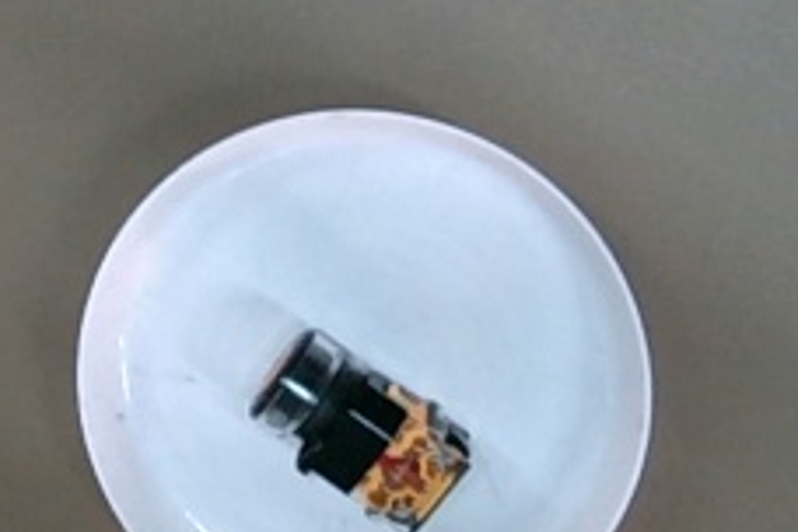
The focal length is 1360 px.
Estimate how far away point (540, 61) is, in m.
0.425
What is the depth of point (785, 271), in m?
0.422
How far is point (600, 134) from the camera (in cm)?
42.6
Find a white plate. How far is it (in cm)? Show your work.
Pixel: (386, 232)
Edges: (78, 386), (649, 386)
Size in pixels = 649 - 78 = 571 px
True size ≈ 18.5 cm
Depth = focal length · true size / size in pixels = 1360 · 18.5 / 571 = 44.1 cm
